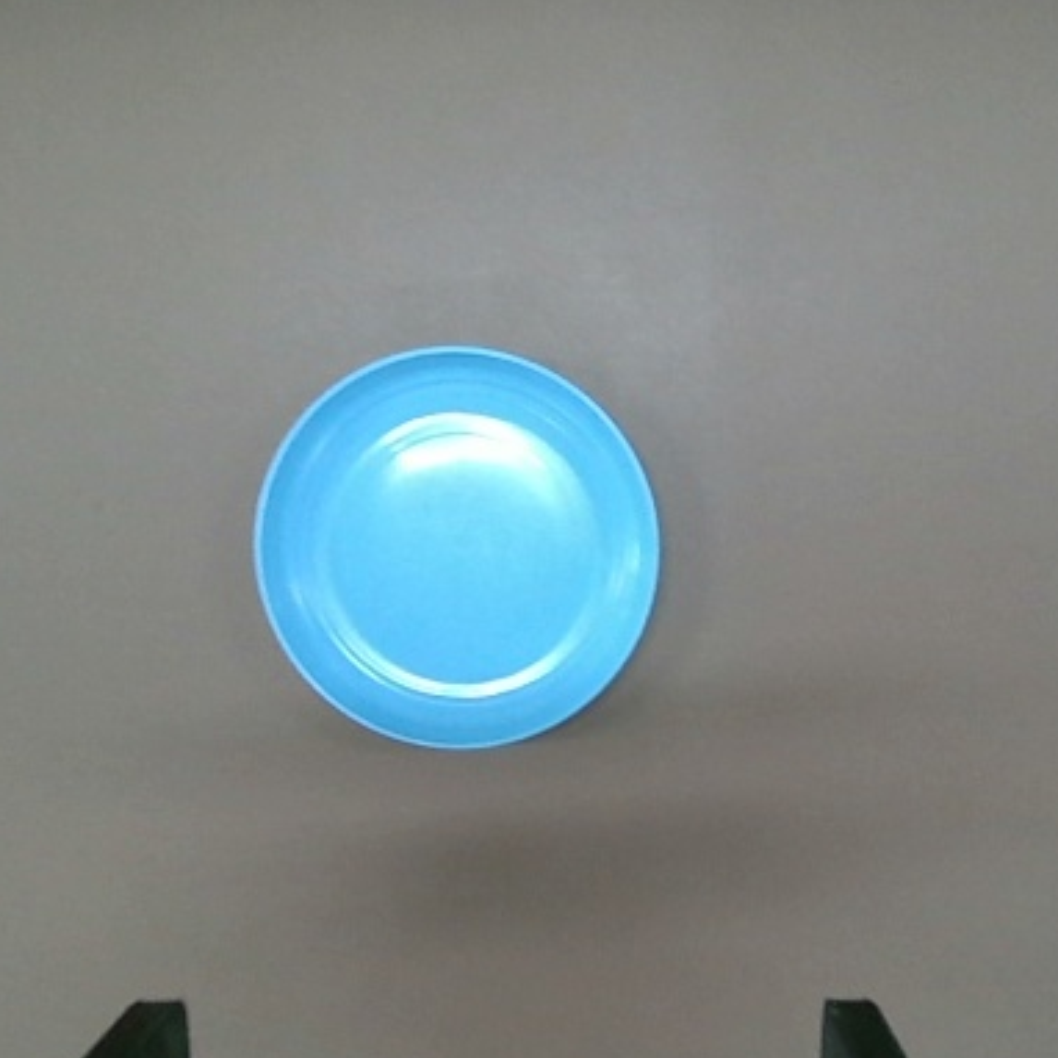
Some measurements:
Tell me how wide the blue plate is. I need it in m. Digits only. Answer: 0.200
